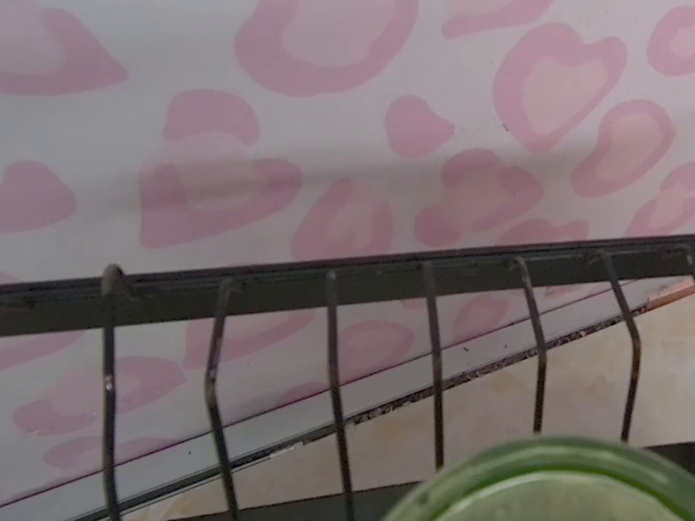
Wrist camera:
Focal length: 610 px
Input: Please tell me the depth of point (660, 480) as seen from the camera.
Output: 8 cm
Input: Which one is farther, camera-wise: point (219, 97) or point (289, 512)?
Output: point (289, 512)
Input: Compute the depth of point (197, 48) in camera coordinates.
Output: 25 cm
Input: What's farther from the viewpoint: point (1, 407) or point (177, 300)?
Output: point (1, 407)
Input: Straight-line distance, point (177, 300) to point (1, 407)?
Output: 24 cm
